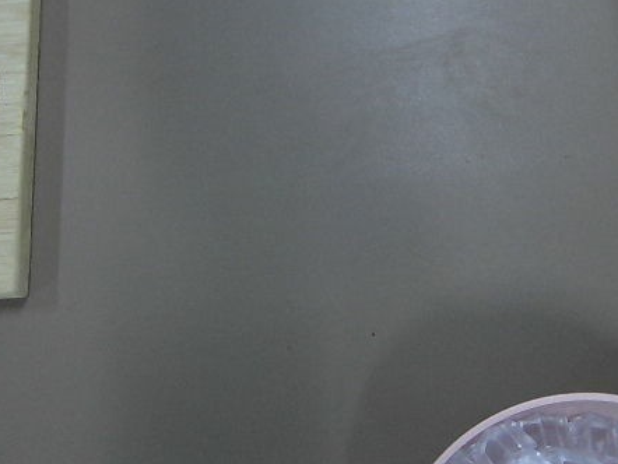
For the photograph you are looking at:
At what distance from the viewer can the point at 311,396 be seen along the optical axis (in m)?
0.412

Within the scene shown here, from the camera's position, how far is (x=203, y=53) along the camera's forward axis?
18.23 inches

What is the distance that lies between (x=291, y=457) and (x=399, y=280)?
13.0 cm

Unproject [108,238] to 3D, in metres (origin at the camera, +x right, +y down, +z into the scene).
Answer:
(-0.135, 0.004, 0.445)

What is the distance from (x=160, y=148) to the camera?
453 millimetres

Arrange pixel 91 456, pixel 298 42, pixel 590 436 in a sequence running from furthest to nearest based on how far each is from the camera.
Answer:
pixel 298 42, pixel 91 456, pixel 590 436

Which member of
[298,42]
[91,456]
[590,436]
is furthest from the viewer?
[298,42]

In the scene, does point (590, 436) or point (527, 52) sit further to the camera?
point (527, 52)

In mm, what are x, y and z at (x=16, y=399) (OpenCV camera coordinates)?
(-190, 108, 432)

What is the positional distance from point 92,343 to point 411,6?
0.317 meters

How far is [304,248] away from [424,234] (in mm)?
80

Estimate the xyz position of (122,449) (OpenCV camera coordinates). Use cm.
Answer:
(-11.8, 13.8, 41.9)

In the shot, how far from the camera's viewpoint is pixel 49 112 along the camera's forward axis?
46.7cm

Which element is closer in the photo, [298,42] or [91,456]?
[91,456]

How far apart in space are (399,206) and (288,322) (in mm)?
105

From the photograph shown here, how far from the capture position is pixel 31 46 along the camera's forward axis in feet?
1.526

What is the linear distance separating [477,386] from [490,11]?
10.08 inches

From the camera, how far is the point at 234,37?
1.519 feet

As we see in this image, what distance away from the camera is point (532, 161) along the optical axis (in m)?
0.423

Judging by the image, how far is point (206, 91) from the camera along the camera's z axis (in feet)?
1.501

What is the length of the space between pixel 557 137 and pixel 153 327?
29.6 centimetres

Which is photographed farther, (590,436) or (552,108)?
(552,108)

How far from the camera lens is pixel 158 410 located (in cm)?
42.1
